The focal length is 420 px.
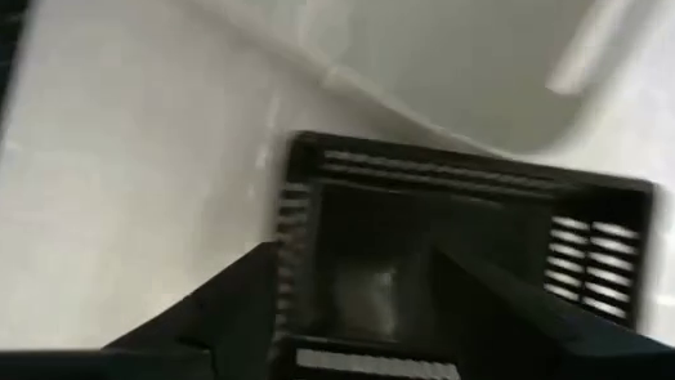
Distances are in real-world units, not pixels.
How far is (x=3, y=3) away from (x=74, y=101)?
0.056 m

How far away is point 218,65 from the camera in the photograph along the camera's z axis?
204 millimetres

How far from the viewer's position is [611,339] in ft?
0.210

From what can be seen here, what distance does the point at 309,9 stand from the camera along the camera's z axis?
20.7 centimetres

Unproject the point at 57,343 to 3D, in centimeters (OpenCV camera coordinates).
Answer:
(-13.8, 7.6, 20.1)

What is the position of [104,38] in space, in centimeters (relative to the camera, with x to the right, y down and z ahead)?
(-11.2, -7.3, 20.0)

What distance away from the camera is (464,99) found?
215mm

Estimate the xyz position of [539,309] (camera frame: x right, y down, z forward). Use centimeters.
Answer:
(3.5, 2.1, 7.3)

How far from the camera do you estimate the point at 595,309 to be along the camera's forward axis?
0.220 meters

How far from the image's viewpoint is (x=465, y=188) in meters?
0.212

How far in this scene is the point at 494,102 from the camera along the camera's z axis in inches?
8.50

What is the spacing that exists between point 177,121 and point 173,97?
0.012 meters

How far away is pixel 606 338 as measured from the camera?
0.212ft

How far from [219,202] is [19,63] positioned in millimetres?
116

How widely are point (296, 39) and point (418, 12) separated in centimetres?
6.2

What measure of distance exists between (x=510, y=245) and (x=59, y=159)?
22.8 cm

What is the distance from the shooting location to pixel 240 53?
20.5 cm

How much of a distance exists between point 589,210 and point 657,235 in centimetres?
4.2
